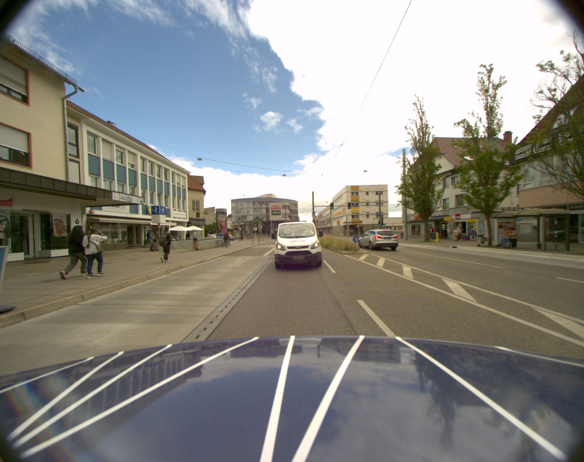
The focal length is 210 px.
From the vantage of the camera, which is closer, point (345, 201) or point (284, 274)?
point (284, 274)

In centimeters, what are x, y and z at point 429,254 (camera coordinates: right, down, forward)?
(868, 132, 1304)

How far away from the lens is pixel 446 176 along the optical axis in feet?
94.1

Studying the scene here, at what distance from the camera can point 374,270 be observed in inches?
313

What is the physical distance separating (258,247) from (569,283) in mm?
19587

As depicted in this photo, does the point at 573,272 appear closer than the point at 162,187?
Yes

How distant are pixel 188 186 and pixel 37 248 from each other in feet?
75.9

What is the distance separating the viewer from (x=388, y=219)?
56966 millimetres

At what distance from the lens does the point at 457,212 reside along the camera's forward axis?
84.8 feet

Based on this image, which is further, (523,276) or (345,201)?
(345,201)

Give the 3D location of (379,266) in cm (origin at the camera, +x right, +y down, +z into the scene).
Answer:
(364, 139, 863)

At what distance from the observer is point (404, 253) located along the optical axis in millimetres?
13475

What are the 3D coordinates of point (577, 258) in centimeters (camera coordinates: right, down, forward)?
(1447, 126, 1043)

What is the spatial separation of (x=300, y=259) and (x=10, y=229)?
1271 cm

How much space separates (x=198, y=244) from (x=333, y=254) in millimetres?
10820

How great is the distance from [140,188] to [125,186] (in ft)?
4.82

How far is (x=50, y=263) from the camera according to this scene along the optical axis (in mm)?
9371

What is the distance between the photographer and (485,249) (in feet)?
48.6

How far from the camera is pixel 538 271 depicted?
7.61 meters

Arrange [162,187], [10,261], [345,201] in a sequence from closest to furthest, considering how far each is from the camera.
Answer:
[10,261] → [162,187] → [345,201]

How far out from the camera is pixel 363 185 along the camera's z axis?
60.5 m

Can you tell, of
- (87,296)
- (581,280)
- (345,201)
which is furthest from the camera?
(345,201)

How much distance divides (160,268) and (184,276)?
2.03 m
